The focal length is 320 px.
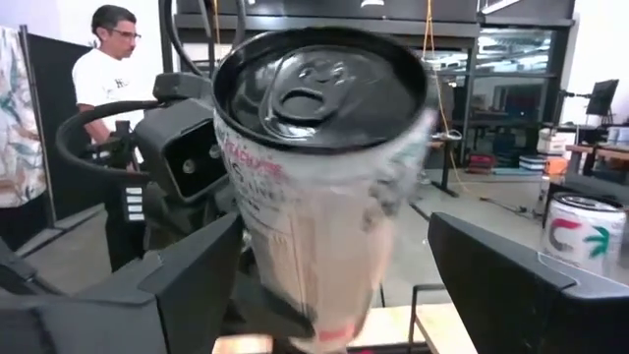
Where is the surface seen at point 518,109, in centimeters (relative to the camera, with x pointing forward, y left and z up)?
(453.2, -294.7, 91.8)

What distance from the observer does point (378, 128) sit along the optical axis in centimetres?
7.3

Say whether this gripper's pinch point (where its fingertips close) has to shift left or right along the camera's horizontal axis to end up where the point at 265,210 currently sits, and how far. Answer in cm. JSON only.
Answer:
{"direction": "left", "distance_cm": 2.3}

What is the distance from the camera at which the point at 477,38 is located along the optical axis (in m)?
4.270

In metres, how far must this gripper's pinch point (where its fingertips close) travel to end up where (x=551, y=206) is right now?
0.317

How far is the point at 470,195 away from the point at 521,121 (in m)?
1.445

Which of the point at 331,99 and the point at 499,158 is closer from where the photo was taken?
the point at 331,99

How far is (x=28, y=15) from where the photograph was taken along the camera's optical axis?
10.220 feet

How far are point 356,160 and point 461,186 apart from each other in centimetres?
499.3

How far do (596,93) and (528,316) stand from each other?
14.641 ft

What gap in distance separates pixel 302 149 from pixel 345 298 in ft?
0.224

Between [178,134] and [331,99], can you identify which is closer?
[331,99]

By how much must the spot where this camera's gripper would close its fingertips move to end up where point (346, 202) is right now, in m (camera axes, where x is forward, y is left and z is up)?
(-0.033, 0.003, 0.012)

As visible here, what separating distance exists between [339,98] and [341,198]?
24mm

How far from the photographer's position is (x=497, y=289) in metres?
0.074

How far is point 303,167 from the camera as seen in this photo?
0.071m

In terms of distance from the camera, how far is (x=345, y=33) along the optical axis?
85mm

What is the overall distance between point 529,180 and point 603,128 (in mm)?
2004

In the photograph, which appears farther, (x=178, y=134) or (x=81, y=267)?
(x=81, y=267)

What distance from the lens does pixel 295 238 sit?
8.9 centimetres

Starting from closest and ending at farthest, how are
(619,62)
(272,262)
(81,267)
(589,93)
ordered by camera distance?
1. (272,262)
2. (81,267)
3. (589,93)
4. (619,62)

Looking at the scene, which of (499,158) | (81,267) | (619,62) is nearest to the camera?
(81,267)

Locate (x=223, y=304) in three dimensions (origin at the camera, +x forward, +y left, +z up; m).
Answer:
(0.090, 0.025, -0.037)

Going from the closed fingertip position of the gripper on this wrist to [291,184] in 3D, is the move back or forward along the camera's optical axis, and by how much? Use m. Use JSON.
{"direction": "back", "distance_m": 0.035}

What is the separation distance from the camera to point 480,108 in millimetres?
4588

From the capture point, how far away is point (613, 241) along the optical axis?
0.943 ft

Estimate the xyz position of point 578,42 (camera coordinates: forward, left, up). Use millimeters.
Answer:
(4047, -3407, 1677)
